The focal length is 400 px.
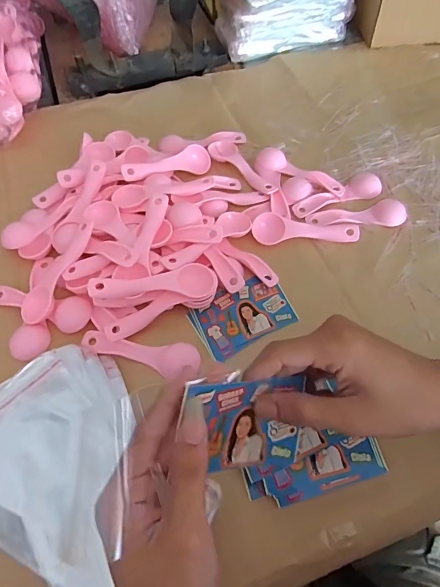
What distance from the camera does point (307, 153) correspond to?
0.498m

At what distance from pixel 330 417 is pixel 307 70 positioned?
53.2 centimetres

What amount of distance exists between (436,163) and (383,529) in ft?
1.321

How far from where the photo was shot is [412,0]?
68.1 centimetres

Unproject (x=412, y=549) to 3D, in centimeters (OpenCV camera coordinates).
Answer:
(25.6, 33.7, 54.7)

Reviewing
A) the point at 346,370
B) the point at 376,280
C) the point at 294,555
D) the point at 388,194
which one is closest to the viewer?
the point at 346,370

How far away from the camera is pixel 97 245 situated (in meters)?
0.406

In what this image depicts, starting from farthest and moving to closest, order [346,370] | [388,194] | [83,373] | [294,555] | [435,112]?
[435,112] > [388,194] > [83,373] > [294,555] > [346,370]

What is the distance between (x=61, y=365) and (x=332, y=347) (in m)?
0.235

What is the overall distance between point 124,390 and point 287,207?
0.255 m

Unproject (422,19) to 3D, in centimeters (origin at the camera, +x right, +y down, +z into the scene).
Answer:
(37.1, -50.3, 69.9)

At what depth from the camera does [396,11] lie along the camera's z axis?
702mm

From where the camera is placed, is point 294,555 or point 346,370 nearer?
point 346,370

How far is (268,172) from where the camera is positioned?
1.559 feet

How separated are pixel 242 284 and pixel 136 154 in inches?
8.71

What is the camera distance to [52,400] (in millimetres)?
343

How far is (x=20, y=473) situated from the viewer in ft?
1.053

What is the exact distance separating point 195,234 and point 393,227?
8.70 inches

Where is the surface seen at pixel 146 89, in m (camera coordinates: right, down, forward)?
(-0.108, -0.305, 0.590)

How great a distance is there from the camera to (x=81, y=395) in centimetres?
34.5

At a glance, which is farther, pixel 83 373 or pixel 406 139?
pixel 406 139

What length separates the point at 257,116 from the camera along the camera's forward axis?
54.2cm

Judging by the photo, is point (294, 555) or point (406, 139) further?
point (406, 139)
